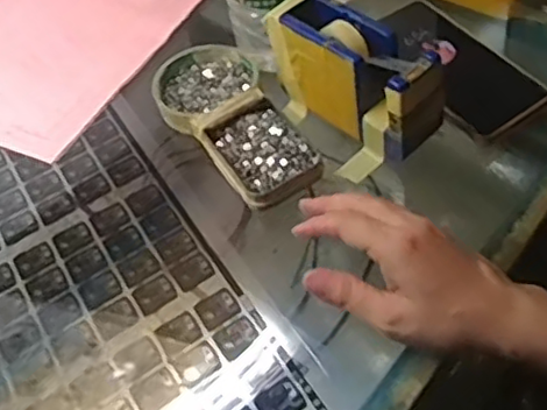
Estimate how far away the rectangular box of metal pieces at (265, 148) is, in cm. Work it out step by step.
Edge pixels: (223, 104), (294, 194)
True size ≈ 8.5 cm
Size in the image = sqrt((294 - 223)^2 + (194 - 104)^2) = 115 px
Focal length ≈ 720 px
Distance from the camera = focal length * true size / size in the image = 720 * 8.5 / 115 = 53.2 cm
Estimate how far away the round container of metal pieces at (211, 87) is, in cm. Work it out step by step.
Edge pixels: (162, 117), (243, 55)
True size ≈ 8.3 cm
Size in the image = sqrt((243 - 162)^2 + (117 - 55)^2) = 102 px
Distance from the camera = focal length * true size / size in the image = 720 * 8.3 / 102 = 58.6 cm
